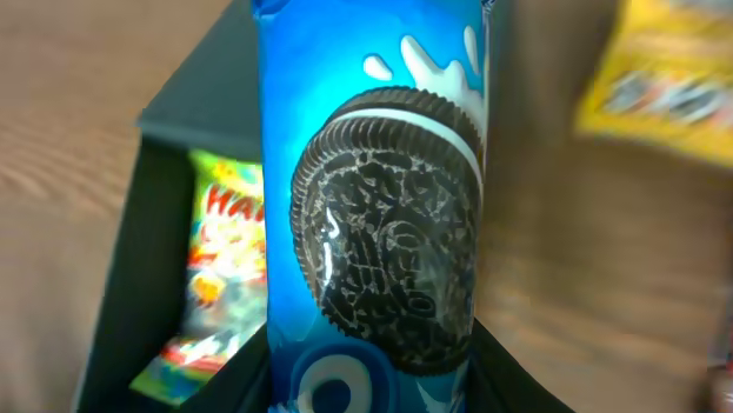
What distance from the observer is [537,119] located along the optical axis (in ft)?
0.818

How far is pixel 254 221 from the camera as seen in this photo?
0.287 metres

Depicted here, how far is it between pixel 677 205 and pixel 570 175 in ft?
0.199

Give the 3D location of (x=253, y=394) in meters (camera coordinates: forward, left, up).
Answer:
(0.064, 0.019, -0.032)

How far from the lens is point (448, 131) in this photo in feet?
0.211

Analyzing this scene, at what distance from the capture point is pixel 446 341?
0.064 m

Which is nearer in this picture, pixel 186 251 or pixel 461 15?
pixel 461 15

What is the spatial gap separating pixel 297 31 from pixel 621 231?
0.239 m

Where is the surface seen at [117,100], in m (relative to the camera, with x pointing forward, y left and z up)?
(0.338, 0.223, 0.095)

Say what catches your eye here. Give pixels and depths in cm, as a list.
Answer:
- container (140, 266): 25.2 cm
- Oreo packet (374, 219): 6.2 cm
- Haribo packet (221, 278): 29.2 cm
- blurred yellow packet (673, 82): 21.5 cm

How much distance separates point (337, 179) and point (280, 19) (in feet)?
0.101

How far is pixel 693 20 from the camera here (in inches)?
8.45

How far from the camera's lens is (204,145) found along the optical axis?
0.225 m

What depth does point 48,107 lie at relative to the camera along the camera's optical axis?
0.357m

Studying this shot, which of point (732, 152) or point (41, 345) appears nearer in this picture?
point (732, 152)

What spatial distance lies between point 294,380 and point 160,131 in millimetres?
213

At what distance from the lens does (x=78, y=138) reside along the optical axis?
344 millimetres

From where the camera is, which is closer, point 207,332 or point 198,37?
point 207,332
